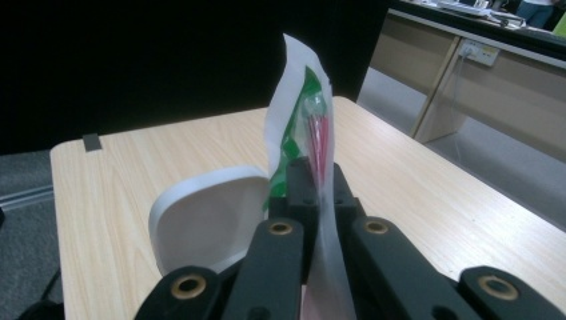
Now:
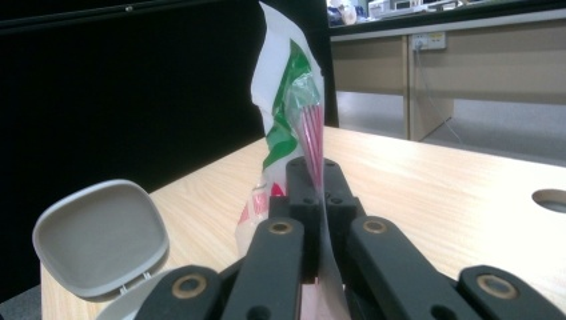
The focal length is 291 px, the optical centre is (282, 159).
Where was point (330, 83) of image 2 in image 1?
[368, 56]
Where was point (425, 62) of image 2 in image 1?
[464, 71]
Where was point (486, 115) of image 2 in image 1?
[489, 142]
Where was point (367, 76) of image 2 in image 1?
[401, 62]
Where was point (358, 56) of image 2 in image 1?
[402, 38]
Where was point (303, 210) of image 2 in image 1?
on the gripper
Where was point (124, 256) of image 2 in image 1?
[226, 247]
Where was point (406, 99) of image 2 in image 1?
[428, 100]
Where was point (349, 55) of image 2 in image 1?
[393, 32]
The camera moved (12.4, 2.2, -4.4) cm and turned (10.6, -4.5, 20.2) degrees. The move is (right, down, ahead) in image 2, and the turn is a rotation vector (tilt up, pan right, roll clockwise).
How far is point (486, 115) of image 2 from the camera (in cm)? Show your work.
Match in image 1: (489, 142)
Lens distortion: small
Corrected for the turn = (489, 142) rotated by (-10.6, 4.5, -20.2) degrees = (511, 118)
Disparity in x = 511 - 486 = 25 px
Pixels from centre = 511 - 282 = 229 px
Depth = (focal length * move right - pixels from centre * move ahead) / disparity = (291 * 12.4 - 229 * (-4.4)) / 25 = (3608.4 - (-1007.6)) / 25 = 4616 / 25 = 184.6 cm
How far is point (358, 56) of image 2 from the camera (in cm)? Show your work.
Match in image 1: (402, 38)
Lens distortion: small
Corrected for the turn = (402, 38) rotated by (-10.6, 4.5, -20.2) degrees = (381, 58)
Disparity in x = 381 - 358 = 23 px
Pixels from centre = 381 - 282 = 99 px
Depth = (focal length * move right - pixels from centre * move ahead) / disparity = (291 * 12.4 - 99 * (-4.4)) / 23 = (3608.4 - (-435.6)) / 23 = 4044 / 23 = 175.8 cm
